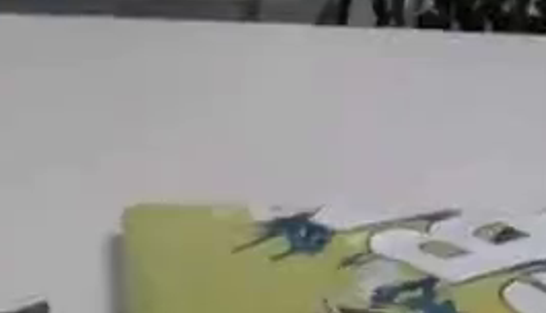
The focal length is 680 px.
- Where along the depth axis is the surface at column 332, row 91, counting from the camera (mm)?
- 496mm.
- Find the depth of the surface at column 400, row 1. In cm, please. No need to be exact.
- 124cm.
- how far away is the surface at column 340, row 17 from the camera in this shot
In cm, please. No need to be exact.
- 102cm.
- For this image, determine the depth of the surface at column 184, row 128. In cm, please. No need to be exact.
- 41cm.
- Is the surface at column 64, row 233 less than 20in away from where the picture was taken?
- Yes.
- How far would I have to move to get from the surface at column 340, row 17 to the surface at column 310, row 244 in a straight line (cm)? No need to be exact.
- 75cm.
